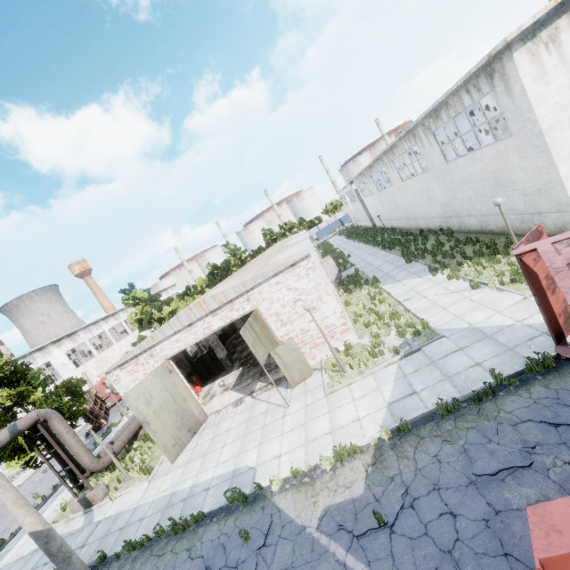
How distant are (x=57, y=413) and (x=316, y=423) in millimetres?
12867

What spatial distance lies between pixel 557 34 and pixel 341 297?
15.6 meters

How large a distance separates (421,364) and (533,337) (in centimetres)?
322

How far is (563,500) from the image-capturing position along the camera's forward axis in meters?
2.44

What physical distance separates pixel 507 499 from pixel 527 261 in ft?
17.5

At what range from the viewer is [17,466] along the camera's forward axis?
1304 centimetres

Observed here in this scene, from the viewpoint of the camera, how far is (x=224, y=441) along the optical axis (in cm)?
1248

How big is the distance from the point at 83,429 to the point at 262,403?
26.5 metres

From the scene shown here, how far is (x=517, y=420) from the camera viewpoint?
21.3 feet

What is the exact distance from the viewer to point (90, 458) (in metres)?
14.2

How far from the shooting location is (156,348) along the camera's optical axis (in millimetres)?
14742

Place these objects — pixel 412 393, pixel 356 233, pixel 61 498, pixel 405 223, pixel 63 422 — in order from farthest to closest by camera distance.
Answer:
pixel 356 233 > pixel 405 223 > pixel 61 498 > pixel 63 422 > pixel 412 393

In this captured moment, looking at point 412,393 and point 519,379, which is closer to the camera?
point 519,379

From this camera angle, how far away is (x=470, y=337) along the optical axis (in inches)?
389

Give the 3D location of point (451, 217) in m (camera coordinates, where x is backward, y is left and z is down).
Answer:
(-20.39, -11.88, -4.81)

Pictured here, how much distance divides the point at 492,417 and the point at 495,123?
40.5 metres

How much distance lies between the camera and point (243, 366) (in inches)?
771

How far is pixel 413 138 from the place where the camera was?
19375 mm

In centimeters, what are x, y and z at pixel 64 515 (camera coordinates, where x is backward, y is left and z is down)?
(-1444, 1117, 1166)

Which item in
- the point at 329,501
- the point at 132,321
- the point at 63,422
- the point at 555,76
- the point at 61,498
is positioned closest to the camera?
the point at 329,501

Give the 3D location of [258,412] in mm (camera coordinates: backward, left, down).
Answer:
(-13094, 1207, 5872)

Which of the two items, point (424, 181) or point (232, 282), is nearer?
point (232, 282)
